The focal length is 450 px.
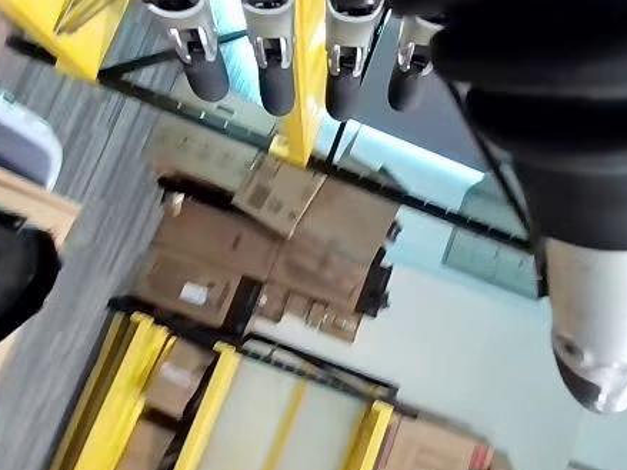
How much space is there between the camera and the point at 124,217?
1753mm

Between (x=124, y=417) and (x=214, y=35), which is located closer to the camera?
(x=214, y=35)

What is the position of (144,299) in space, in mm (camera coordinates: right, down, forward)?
(-764, 291, 2050)

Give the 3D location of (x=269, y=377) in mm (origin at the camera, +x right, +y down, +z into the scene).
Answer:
(-229, 736, 2290)

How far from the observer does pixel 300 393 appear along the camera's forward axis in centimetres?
228.8

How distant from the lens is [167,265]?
6.763ft

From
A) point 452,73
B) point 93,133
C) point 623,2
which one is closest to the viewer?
point 623,2

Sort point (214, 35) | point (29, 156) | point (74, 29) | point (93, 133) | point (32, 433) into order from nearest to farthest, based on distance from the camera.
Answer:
point (214, 35)
point (29, 156)
point (74, 29)
point (93, 133)
point (32, 433)

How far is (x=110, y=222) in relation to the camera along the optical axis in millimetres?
1672

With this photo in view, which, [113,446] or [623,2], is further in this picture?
[113,446]

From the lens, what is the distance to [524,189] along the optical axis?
0.081 meters

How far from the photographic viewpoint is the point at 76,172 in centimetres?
134.9

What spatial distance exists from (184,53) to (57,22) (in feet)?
2.615

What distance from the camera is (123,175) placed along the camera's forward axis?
1.613 m

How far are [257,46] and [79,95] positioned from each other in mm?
1262

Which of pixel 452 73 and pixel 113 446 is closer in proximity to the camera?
pixel 452 73

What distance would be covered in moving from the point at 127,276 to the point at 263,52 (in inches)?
79.91

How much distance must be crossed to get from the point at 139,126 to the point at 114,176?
0.193m

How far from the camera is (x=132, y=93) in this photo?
3.303ft

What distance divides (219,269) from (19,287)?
159.7 centimetres

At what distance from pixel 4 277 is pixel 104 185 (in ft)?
3.872

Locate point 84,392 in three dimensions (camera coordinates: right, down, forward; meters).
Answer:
(-1.022, 0.704, 2.032)

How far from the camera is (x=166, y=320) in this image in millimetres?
1950
